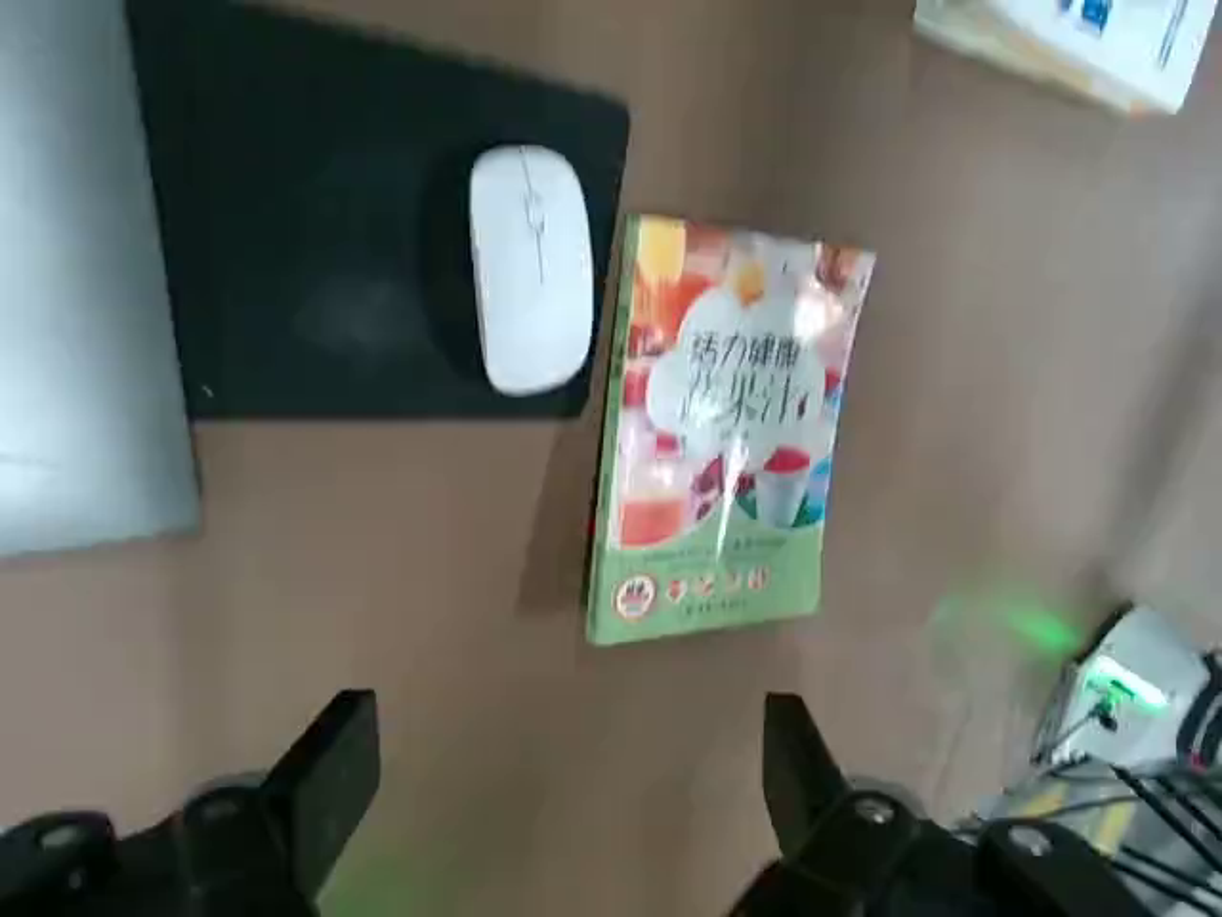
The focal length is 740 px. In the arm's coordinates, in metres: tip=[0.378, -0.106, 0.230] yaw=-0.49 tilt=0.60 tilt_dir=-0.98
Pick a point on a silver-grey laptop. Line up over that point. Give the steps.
Silver-grey laptop: pixel (96, 440)
Spot straight below the gripper: (343, 414)
Error right in the image ≈ -0.094 m
Error up in the image ≈ 0.009 m (as if seen from straight overhead; perspective puts the point's pixel below the landing spot)
Image right, in the arm's axes = (cos(yaw), sin(yaw)) = (cos(-0.49), sin(-0.49)) = (0.882, -0.471)
Image up, in the arm's axes = (-sin(yaw), cos(yaw)) = (0.471, 0.882)
Move = error right × image right + error up × image up = -0.094 × (0.882, -0.471) + 0.009 × (0.471, 0.882) = (-0.079, 0.052) m
New position = tip + move = (0.378, -0.106) + (-0.079, 0.052) = (0.299, -0.054) m
Distance to move = √((-0.079)² + 0.052²) = 0.095 m
Lined up already (within 0.02 m)? 0.095 ≥ 0.02, so no
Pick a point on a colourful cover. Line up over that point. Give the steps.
Colourful cover: pixel (736, 323)
Spot straight below the gripper: (343, 414)
Error right in the image ≈ 0.221 m
Error up in the image ≈ 0.018 m
Image right, in the arm's axes = (cos(yaw), sin(yaw)) = (cos(-0.49), sin(-0.49)) = (0.882, -0.471)
Image up, in the arm's axes = (-sin(yaw), cos(yaw)) = (0.471, 0.882)
Move = error right × image right + error up × image up = 0.221 × (0.882, -0.471) + 0.018 × (0.471, 0.882) = (0.203, -0.088) m
New position = tip + move = (0.378, -0.106) + (0.203, -0.088) = (0.581, -0.194) m
Distance to move = √(0.203² + (-0.088)²) = 0.221 m
Lined up already (within 0.02 m)? 0.221 ≥ 0.02, so no
